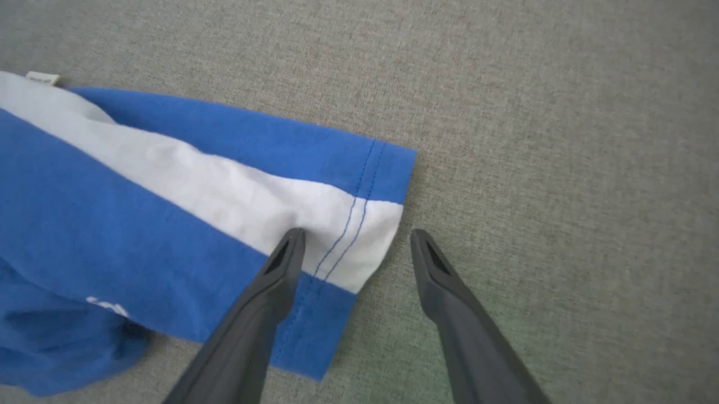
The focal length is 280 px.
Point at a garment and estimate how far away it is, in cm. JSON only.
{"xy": [160, 186], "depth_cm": 10.6}
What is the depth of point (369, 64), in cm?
14.0
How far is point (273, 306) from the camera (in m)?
0.077
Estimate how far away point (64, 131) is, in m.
0.112
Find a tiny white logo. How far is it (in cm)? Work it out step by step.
Pixel: (115, 307)
Endpoints: (88, 297), (127, 312)
Apparent size = √((127 − 88)² + (312 − 297)²) = 42 px
True size ≈ 1.3 cm
Depth = focal length × true size ÷ apparent size = 280 × 1.3 ÷ 42 = 8.7 cm
